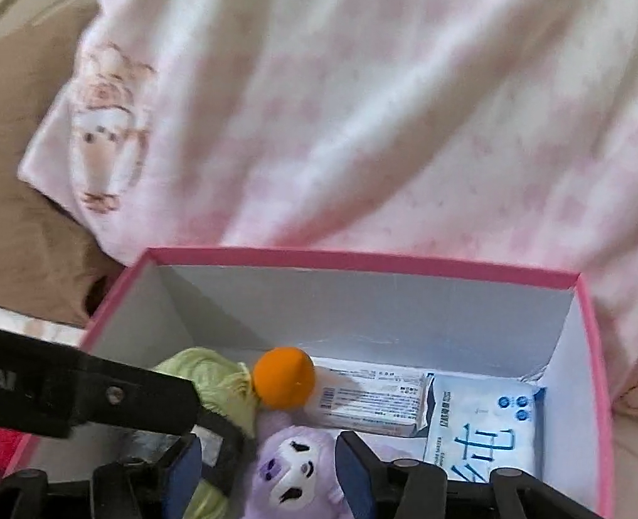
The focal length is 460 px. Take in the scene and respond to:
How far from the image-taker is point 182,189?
330 mm

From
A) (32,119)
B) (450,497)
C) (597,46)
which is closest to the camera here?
(450,497)

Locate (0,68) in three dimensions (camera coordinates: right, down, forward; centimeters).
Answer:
(-36.0, -24.6, 43.1)

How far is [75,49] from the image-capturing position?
0.378 metres

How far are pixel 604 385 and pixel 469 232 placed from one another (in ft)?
0.429

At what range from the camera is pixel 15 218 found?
1.331 ft

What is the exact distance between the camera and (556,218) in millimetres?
260

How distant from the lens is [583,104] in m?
0.229

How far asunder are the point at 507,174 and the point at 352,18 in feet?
0.428

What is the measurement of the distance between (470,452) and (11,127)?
1.646 feet

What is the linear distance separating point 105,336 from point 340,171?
0.592 ft

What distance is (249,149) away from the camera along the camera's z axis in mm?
315

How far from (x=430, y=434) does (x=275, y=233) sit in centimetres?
16.8

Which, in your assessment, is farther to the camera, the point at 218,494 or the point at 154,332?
the point at 154,332

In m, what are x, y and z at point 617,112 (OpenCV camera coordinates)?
(0.171, -0.091, 0.221)

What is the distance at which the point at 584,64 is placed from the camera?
0.221 meters

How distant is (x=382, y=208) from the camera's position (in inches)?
12.03

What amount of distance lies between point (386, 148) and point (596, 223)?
0.134m

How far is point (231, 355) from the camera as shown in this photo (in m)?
0.361

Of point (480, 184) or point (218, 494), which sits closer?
point (218, 494)

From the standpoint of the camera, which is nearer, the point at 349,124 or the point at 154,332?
the point at 349,124

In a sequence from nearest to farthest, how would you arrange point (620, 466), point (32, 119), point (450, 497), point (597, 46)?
point (450, 497), point (597, 46), point (620, 466), point (32, 119)

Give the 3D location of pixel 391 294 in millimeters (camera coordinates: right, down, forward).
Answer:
(44, 21, 285)
